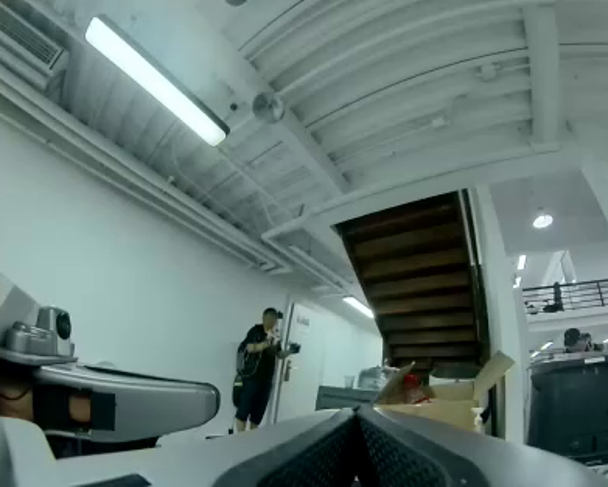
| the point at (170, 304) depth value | 243.0 centimetres |
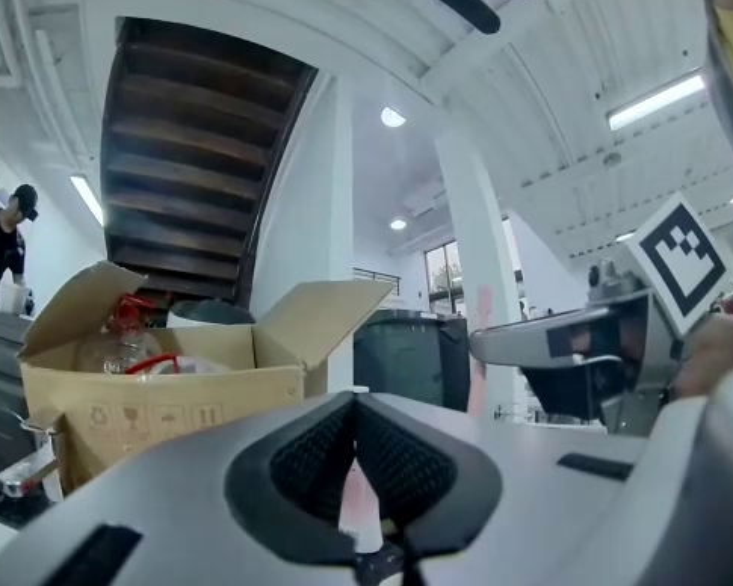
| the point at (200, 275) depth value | 181.2 centimetres |
